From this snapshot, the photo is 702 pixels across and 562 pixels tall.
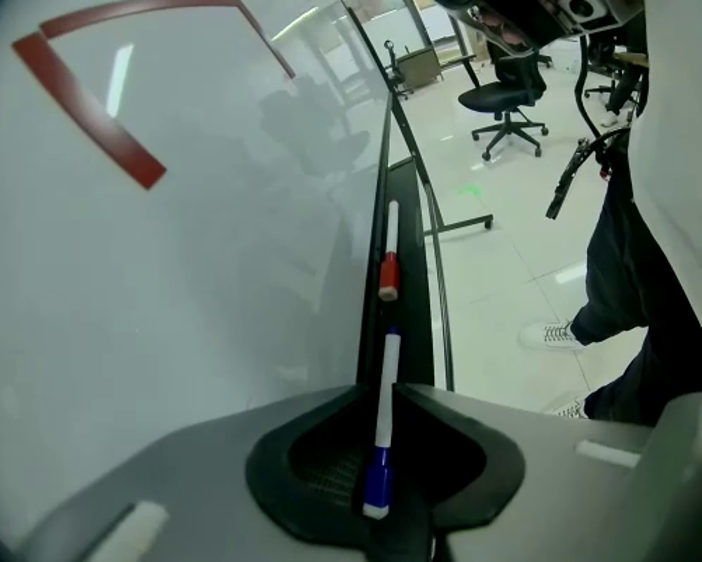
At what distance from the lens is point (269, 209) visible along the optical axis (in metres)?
0.095

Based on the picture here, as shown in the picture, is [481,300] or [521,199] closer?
[481,300]

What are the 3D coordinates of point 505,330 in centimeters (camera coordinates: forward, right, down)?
(73.8, 64.8, 21.3)

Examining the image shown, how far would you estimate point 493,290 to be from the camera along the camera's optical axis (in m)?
0.850

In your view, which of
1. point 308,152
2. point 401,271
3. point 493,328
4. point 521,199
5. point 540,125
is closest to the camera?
point 308,152

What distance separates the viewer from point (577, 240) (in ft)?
2.361

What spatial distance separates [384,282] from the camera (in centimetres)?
15.8

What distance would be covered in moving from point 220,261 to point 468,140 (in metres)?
2.262

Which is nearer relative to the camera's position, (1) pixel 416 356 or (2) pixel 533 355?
(1) pixel 416 356

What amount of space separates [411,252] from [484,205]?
4.358ft

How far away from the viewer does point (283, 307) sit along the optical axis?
9.2cm

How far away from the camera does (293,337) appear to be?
93 mm

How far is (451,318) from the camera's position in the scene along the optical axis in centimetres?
88.7

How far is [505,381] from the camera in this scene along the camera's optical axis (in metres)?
0.638

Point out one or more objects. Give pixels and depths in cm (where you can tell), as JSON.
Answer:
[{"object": "whiteboard marker", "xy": [383, 412]}, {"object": "matt black tray", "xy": [411, 244], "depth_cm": 17.4}]

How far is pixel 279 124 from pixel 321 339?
4.95 inches

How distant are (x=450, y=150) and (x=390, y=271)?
80.55 inches

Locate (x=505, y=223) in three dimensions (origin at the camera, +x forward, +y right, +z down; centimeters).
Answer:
(99.5, 87.6, -34.0)
